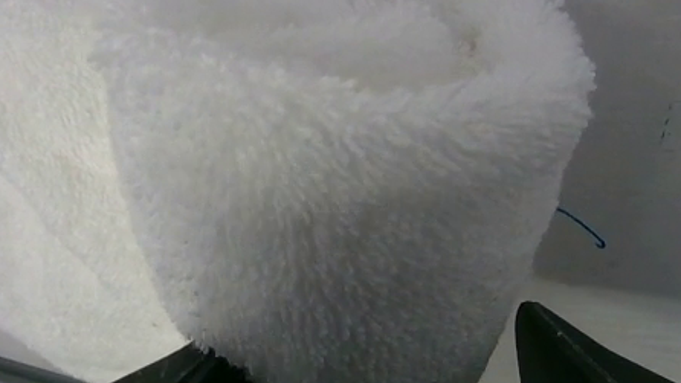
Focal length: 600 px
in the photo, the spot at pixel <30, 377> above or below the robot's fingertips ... Below.
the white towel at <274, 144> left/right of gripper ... Left.
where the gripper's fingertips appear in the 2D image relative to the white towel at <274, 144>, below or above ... Below.
